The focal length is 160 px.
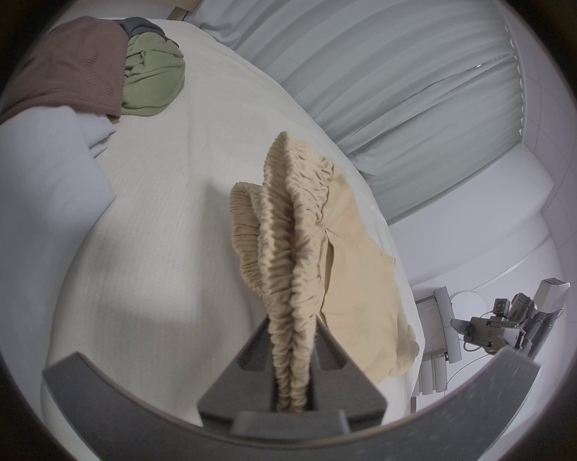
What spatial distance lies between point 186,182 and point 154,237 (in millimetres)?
48

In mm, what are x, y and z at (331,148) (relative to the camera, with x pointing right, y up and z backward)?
(215, 419, -716)

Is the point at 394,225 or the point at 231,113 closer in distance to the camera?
the point at 231,113

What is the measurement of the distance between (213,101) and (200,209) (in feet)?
0.594

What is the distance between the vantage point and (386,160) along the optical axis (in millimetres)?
1180

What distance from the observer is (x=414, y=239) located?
5.299 ft

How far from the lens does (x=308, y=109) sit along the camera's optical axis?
2.934ft

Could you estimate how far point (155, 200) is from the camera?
7.7 cm

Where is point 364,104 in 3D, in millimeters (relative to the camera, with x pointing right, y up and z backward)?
(545, 901, -849)

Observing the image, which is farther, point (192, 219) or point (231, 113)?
point (231, 113)

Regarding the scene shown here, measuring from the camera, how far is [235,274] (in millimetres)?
99

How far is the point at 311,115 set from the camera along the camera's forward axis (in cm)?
92.6

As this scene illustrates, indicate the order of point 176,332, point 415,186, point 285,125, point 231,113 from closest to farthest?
1. point 176,332
2. point 231,113
3. point 285,125
4. point 415,186

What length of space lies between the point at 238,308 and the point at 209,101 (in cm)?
24.4

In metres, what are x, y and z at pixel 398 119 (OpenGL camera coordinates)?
(0.816, 0.829, -0.854)

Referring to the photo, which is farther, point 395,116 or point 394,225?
point 394,225

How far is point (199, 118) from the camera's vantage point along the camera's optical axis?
0.133 m

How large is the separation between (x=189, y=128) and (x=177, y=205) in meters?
0.092

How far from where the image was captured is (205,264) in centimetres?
8.7

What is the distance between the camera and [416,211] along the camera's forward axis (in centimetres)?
165.8

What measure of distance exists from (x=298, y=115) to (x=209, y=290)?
2.337 ft

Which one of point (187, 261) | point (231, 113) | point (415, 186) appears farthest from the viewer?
point (415, 186)

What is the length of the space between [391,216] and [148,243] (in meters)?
2.235
